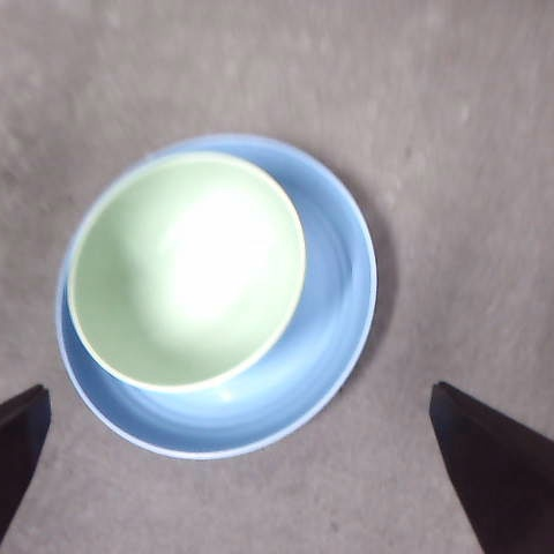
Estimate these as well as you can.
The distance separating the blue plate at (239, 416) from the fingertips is nineteen centimetres.
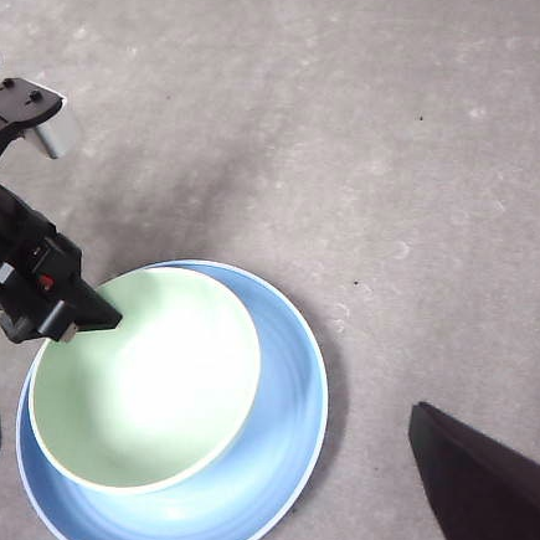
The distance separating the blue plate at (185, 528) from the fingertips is twenty-three centimetres.
